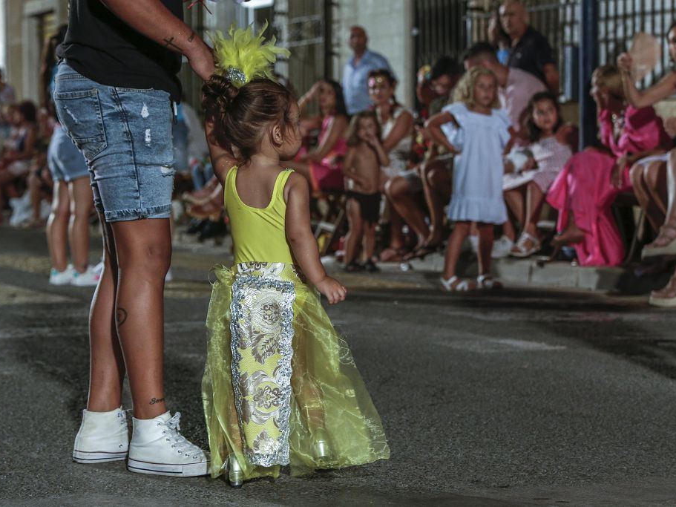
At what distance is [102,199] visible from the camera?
3690 millimetres

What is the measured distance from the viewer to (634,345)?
246 inches

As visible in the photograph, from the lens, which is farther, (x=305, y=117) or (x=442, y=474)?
(x=305, y=117)

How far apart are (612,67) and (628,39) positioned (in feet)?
16.7

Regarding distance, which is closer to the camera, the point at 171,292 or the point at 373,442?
the point at 373,442

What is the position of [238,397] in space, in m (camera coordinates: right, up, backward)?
(-0.29, -0.42, -3.56)

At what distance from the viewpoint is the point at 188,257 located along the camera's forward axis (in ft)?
40.2

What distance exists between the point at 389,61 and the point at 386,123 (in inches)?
264

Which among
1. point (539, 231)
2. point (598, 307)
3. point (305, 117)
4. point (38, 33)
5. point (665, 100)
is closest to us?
point (598, 307)

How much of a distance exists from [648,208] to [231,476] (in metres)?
5.82

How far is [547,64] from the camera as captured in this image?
11324 millimetres

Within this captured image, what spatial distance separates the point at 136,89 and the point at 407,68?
14.4 meters

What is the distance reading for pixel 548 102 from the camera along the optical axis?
408 inches

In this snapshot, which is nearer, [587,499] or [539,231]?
[587,499]

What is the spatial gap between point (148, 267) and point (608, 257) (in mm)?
6446

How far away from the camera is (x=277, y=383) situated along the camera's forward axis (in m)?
3.56

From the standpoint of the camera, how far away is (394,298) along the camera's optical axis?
8553 mm

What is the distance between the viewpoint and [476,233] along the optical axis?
10.7 metres

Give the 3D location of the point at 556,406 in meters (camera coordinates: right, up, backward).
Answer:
(0.83, -0.58, -4.71)

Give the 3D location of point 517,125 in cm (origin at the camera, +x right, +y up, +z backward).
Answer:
(158, 112, -1087)

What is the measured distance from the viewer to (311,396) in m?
3.64

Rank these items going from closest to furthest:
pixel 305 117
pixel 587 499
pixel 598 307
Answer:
pixel 587 499 < pixel 598 307 < pixel 305 117

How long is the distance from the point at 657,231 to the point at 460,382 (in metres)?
3.98
